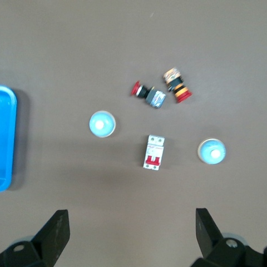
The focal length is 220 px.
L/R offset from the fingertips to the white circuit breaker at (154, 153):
right: 3.3 centimetres
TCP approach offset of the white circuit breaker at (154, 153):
31.6 centimetres
